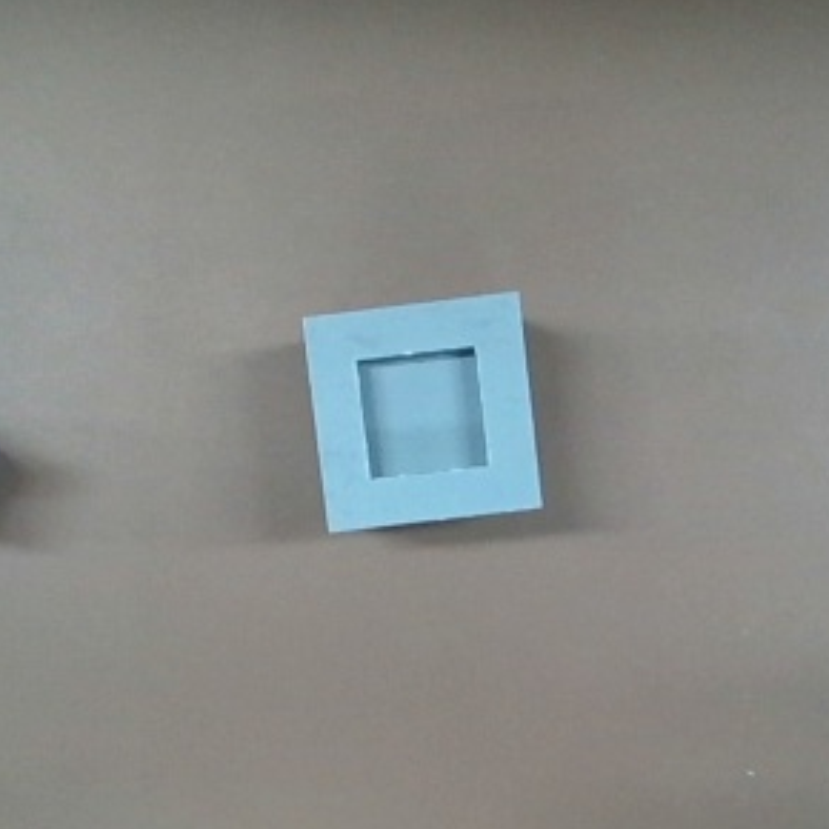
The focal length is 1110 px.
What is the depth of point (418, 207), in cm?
52.9
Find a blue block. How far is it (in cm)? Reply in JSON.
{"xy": [424, 424], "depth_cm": 47.1}
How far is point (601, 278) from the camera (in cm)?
53.2
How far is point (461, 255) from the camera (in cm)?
53.1
